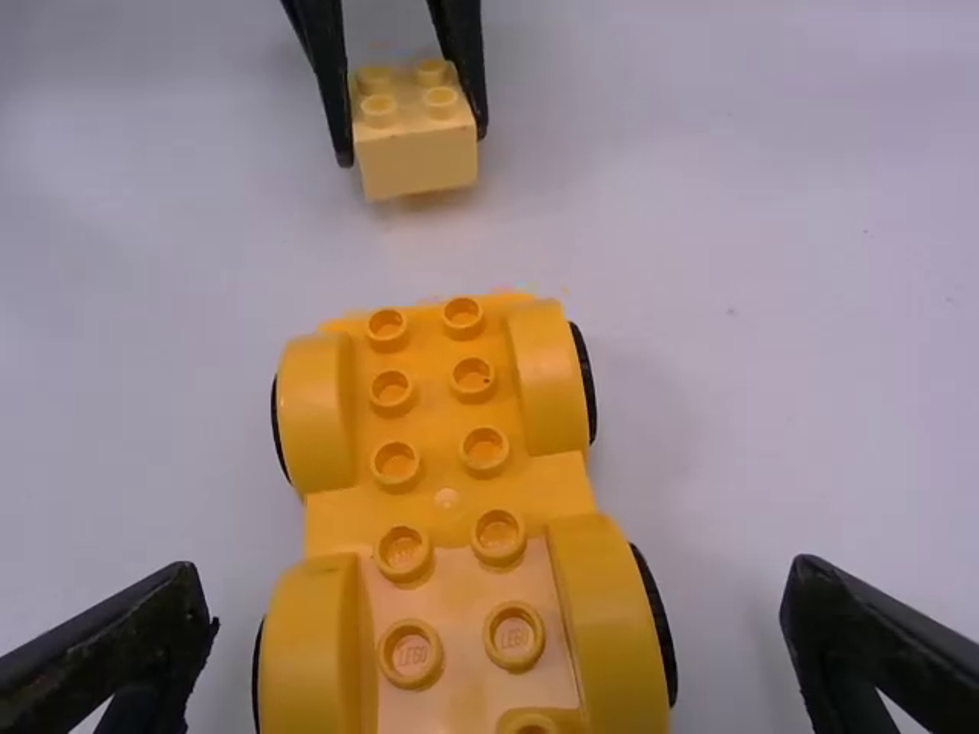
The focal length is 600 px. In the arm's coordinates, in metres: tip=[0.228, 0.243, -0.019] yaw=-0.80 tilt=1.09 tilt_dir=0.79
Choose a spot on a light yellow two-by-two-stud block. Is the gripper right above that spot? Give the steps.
Light yellow two-by-two-stud block: at (413, 115)
Where the gripper would land: (496, 596)
Error right in the picture: about -0.021 m
Error up in the picture: about 0.123 m
Picture right, in the arm's axes = (cos(yaw), sin(yaw)) = (cos(-0.80), sin(-0.80)) = (0.697, -0.717)
Picture up, in the arm's axes = (-sin(yaw), cos(yaw)) = (0.717, 0.697)
Move = error right * picture right + error up * picture up = -0.021 * (0.697, -0.717) + 0.123 * (0.717, 0.697) = (0.074, 0.101) m
New position = tip + move = (0.228, 0.243) + (0.074, 0.101) = (0.302, 0.344) m
Distance to move = sqrt(0.074^2 + 0.101^2) = 0.125 m
Lined up (within 0.02 m)? 0.125 >= 0.02, so no
